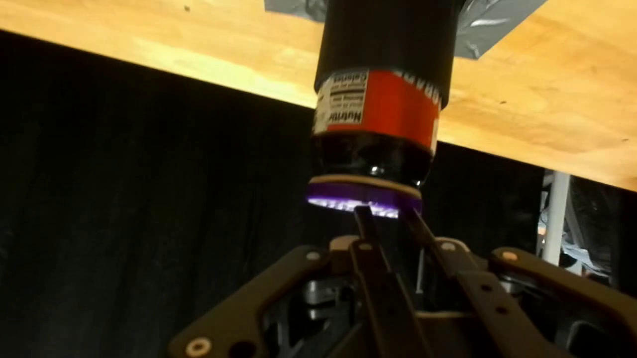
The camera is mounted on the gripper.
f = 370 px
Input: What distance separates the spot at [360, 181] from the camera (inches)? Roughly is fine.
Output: The spot at [360, 181] sits about 7 inches away.
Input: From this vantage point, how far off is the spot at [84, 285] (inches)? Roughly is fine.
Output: Estimated at 22 inches.
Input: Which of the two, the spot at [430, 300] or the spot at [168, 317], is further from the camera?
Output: The more distant is the spot at [168, 317].
